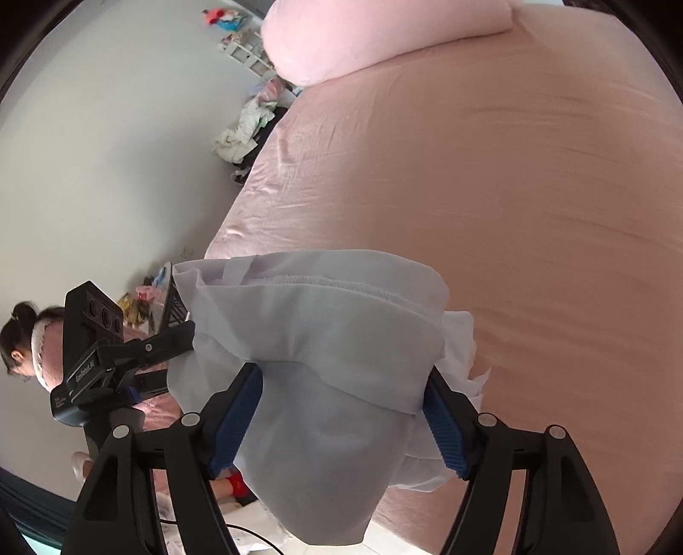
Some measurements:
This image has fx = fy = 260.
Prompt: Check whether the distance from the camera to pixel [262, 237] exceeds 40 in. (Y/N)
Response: N

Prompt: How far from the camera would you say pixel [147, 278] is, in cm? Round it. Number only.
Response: 149

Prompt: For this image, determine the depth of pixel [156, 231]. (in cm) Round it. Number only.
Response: 152

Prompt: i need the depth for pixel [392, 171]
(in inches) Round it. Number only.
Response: 15

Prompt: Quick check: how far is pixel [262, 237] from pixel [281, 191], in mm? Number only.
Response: 126

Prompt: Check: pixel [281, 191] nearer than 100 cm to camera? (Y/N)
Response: Y

